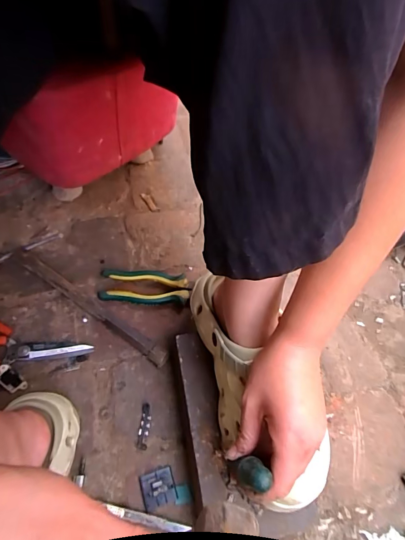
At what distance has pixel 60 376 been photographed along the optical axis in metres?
0.465

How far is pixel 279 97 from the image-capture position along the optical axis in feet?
0.566

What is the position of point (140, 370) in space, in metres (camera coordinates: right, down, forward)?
(-0.083, 0.134, 0.484)

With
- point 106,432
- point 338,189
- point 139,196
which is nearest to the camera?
point 338,189

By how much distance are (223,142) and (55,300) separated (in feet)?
1.300

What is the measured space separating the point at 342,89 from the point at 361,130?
0.067 ft

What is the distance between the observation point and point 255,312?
0.345 m

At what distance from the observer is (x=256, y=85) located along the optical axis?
175 mm

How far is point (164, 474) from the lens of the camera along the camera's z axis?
1.388ft

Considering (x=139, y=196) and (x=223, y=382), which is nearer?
(x=223, y=382)

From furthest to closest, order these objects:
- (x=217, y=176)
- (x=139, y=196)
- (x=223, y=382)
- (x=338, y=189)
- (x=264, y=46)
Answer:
(x=139, y=196) > (x=223, y=382) > (x=217, y=176) > (x=338, y=189) > (x=264, y=46)

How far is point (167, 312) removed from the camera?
0.527 metres

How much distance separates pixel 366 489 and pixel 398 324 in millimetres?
251

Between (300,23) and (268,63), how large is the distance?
0.066 feet

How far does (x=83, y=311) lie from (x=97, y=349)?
59 millimetres

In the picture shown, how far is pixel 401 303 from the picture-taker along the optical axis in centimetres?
59.8

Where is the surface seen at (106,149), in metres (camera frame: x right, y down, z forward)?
(-0.136, -0.171, 0.511)

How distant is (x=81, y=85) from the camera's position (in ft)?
1.397

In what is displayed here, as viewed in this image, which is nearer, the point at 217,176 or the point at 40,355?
the point at 217,176

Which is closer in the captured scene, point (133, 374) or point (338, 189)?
point (338, 189)

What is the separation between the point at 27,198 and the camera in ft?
1.933

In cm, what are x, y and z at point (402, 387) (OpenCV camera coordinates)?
(29.0, 17.0, 52.3)

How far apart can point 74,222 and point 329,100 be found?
1.622 ft
